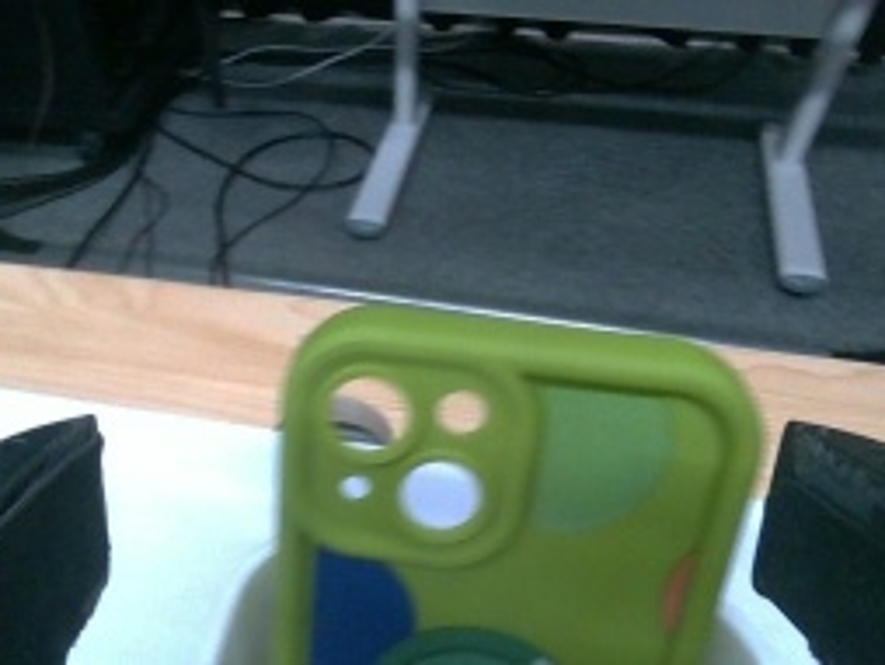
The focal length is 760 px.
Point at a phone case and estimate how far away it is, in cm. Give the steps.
Pixel: (517, 464)
Edges: (280, 568), (715, 588)
Apparent span = sqrt((715 - 280)^2 + (588 - 568)^2) = 435 px
True span: about 7.5 cm
Distance from the camera = focal length * true span / apparent span = 760 * 7.5 / 435 = 13.1 cm
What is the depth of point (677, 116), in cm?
163.5
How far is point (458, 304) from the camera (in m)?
1.29
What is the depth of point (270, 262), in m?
1.37
